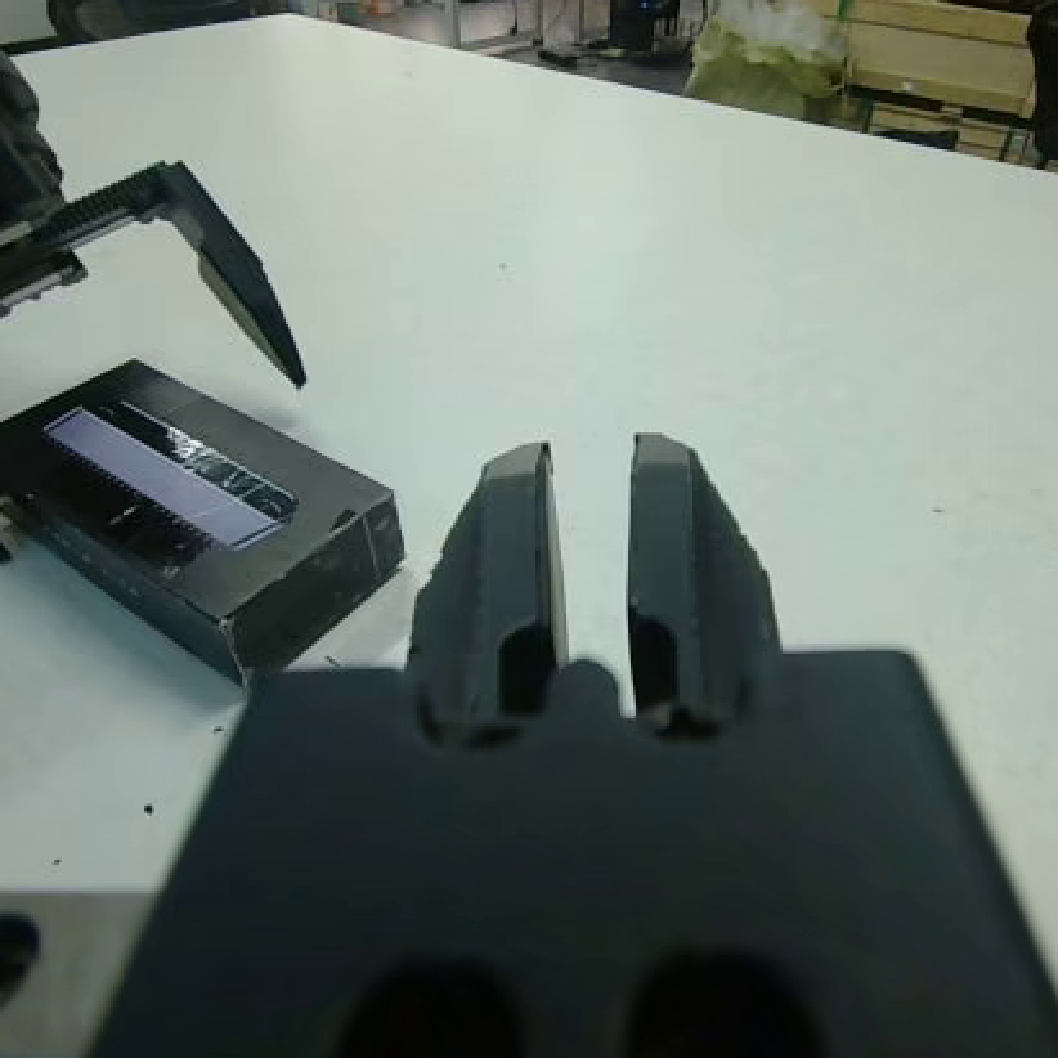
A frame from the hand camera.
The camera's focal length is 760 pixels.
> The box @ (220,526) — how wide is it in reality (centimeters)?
6.2 centimeters
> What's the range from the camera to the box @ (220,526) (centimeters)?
19.5 centimeters
